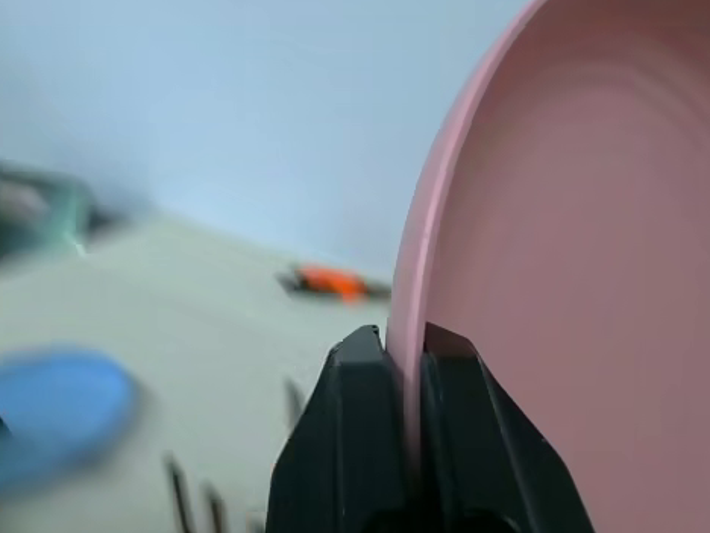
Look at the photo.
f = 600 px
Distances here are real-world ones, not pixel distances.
> How long would a straight line from the point at (556, 179) to the point at (639, 394) be? Roughly is fine.
My estimate is 2in.
> What's the depth of the point at (313, 418) in this frame? Roughly is fine.
Somewhere near 3in.
> Please tell me the depth of the point at (697, 94) as seen from the camera. Roughly is fine.
Approximately 7in.
